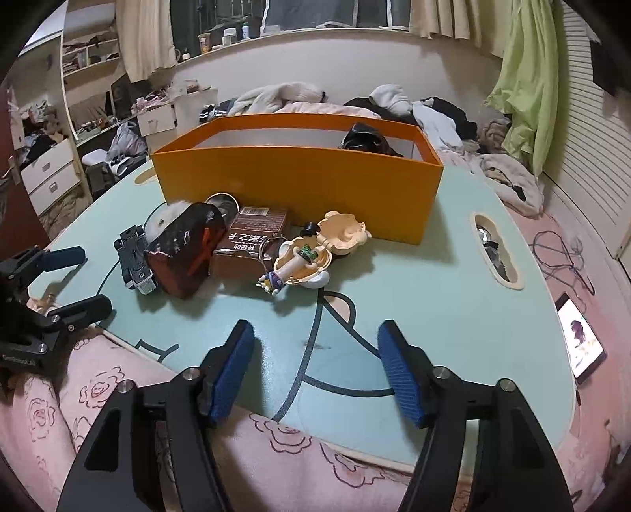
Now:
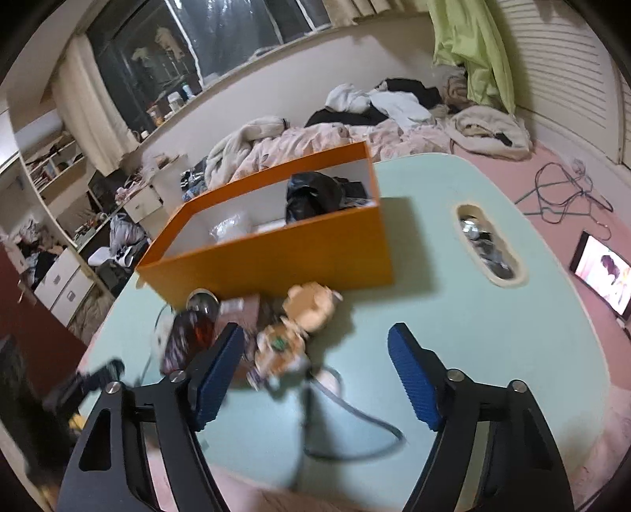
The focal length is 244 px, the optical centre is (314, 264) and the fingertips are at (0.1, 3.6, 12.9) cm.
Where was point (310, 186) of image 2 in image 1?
[375, 135]
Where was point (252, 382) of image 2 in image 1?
[266, 285]
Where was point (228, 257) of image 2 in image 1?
[271, 164]
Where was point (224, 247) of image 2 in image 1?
[274, 150]
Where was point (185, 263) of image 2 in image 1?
[219, 158]
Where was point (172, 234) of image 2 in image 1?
[202, 137]
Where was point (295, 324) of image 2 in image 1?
[326, 240]
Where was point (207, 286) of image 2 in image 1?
[231, 191]
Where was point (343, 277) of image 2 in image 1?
[376, 221]
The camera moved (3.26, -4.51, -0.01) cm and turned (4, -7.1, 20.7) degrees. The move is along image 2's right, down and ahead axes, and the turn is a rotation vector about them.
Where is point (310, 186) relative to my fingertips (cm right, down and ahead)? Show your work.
Same point in image 1: (375, 135)
Lens distortion: too large to triangulate
Depth: about 17.2 cm
Right of the camera: about -0.3 cm
Down from the camera: about -5.7 cm
From the fingertips = (right, down, depth) - fingertips = (-0.3, -5.7, 17.2) - (0.1, 3.6, 12.9) = (-0.4, -9.3, 4.3) cm
Between the fingers? no
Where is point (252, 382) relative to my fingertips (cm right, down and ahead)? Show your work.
Same point in image 1: (266, 285)
Lens distortion: too large to triangulate
Depth: about 13.1 cm
Right of the camera: about -3.7 cm
Down from the camera: about 7.1 cm
From the fingertips = (right, down, depth) - fingertips = (-3.7, 7.1, 13.1) - (0.1, 3.6, 12.9) = (-3.8, 3.5, 0.2) cm
Between the fingers? no
